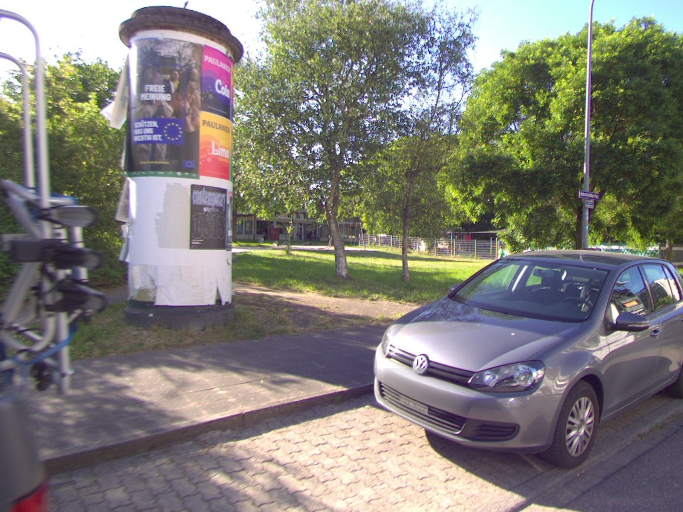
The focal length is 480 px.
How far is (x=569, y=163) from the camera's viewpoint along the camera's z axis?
13169 mm

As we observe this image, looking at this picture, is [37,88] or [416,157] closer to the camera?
[37,88]

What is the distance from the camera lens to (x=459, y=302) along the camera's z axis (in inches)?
175

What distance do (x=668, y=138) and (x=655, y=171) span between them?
107cm

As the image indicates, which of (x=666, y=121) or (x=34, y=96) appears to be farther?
(x=666, y=121)

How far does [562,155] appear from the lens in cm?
1345

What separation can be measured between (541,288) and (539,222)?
9496 millimetres

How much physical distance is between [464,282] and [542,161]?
10.5m

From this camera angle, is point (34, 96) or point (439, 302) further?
point (439, 302)

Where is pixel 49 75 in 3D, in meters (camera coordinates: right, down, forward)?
(-1.09, -0.65, 1.88)

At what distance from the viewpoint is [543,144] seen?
1407 cm

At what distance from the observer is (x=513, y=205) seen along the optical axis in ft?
48.3

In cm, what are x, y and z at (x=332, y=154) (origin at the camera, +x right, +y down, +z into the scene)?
(-18, -241, 1185)

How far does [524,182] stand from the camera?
46.8 feet

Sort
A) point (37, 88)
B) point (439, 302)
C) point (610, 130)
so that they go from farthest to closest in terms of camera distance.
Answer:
1. point (610, 130)
2. point (439, 302)
3. point (37, 88)

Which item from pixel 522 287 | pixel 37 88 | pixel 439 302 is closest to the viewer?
pixel 37 88

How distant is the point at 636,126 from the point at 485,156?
4.11 m

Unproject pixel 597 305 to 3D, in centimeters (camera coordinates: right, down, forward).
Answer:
(211, 39, 383)

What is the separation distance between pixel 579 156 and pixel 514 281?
31.5ft

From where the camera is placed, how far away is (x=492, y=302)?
14.2 feet

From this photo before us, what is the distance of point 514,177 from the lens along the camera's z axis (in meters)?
14.5

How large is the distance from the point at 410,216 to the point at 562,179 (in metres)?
4.40

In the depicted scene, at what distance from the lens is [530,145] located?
14.0 metres
